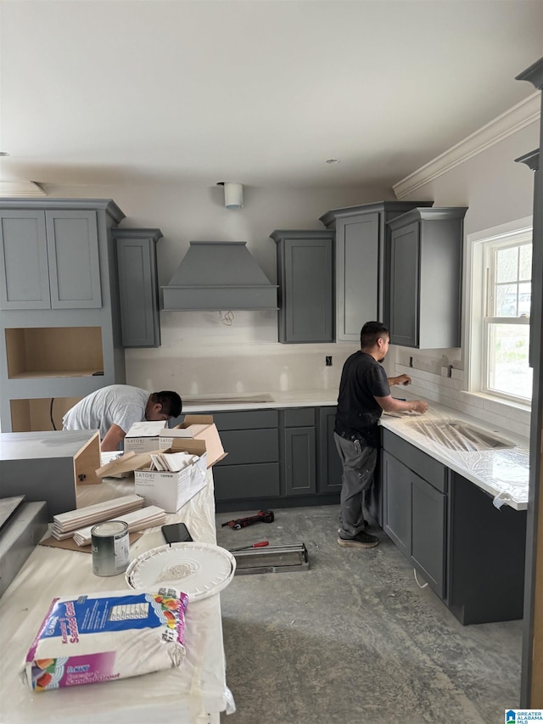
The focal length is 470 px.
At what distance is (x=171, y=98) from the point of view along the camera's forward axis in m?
2.44

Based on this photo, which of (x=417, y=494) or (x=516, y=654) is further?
(x=417, y=494)

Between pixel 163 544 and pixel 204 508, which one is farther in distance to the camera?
pixel 204 508

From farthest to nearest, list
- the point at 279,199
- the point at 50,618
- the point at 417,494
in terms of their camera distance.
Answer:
the point at 279,199 > the point at 417,494 > the point at 50,618

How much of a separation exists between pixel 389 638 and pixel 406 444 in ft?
3.46

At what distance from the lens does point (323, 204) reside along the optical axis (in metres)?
4.41

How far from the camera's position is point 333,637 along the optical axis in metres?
2.35

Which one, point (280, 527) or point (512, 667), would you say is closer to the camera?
point (512, 667)

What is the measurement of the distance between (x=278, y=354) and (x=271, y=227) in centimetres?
118

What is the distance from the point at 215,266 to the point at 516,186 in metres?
2.27

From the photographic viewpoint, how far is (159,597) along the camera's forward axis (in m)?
1.09

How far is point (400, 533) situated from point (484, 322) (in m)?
1.52

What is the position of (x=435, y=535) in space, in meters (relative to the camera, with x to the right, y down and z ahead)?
(0.87, 0.92, 2.50)

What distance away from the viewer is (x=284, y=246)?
4.12 meters

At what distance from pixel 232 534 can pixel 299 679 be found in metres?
1.48

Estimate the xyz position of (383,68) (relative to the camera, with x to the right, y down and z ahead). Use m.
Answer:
(0.52, -1.36, 2.19)

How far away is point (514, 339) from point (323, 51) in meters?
2.00

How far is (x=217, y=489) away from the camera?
12.7 feet

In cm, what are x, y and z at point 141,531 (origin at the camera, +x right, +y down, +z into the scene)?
(-43, 56, 157)

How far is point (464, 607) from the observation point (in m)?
2.42

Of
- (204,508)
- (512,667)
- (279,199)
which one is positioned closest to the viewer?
(204,508)

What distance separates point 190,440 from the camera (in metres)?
2.06

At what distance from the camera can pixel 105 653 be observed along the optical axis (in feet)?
3.02
